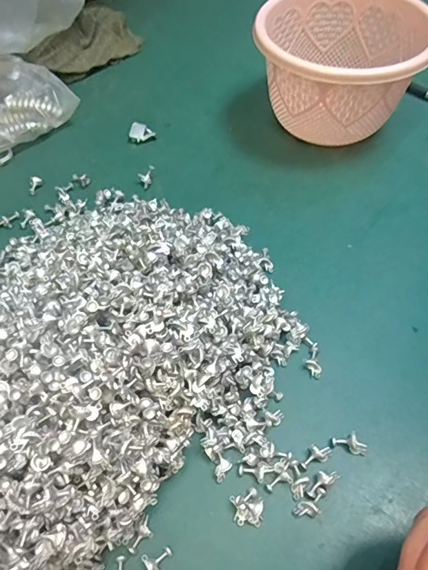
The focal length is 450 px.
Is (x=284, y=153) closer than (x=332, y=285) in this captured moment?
No

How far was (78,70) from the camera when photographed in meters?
0.481

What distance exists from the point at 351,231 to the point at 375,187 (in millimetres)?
57

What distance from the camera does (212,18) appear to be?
1.783ft

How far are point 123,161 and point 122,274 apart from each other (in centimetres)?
18.2

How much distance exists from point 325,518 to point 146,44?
514mm

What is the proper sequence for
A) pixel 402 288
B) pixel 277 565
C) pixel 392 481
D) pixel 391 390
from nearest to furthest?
pixel 277 565 → pixel 392 481 → pixel 391 390 → pixel 402 288

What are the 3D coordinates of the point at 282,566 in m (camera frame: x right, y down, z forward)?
(0.036, 0.149, 0.229)

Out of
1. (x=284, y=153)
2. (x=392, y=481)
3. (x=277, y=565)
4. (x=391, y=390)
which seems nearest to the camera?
(x=277, y=565)

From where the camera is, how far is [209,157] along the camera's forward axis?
1.365 feet

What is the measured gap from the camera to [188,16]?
555mm

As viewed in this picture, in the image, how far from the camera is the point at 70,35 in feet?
1.567

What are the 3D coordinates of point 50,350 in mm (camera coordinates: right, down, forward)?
(-86, 35, 232)

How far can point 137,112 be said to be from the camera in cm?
45.8

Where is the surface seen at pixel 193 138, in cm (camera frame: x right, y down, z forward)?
(-1.9, -13.8, 43.2)

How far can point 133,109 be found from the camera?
0.462 metres

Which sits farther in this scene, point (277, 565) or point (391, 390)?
point (391, 390)

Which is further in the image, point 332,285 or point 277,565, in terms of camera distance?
point 332,285

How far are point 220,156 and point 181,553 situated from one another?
320 millimetres

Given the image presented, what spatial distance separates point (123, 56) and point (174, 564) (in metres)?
0.491

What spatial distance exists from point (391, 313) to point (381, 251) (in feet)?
0.183

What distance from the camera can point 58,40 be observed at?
471 millimetres

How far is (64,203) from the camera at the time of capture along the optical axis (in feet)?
1.246
